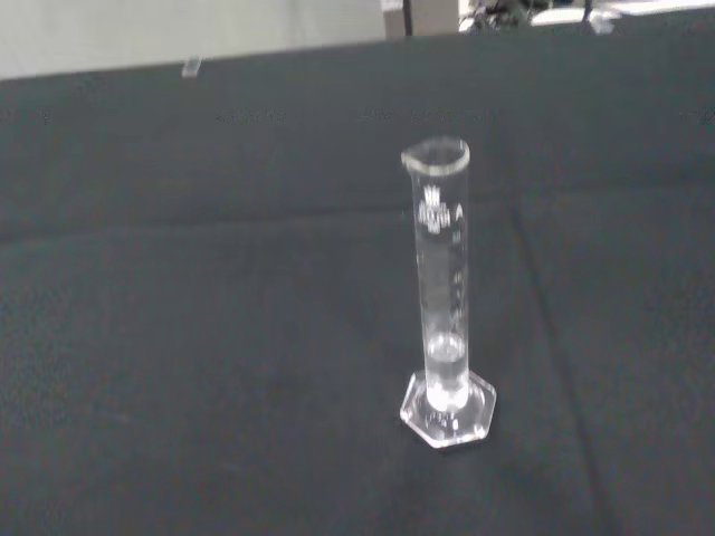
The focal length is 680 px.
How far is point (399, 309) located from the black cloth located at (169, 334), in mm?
174
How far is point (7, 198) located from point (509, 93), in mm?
522
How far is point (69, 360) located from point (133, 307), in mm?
61
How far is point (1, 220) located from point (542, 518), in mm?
547
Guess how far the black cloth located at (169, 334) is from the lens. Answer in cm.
51.6
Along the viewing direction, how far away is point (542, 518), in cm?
38.1
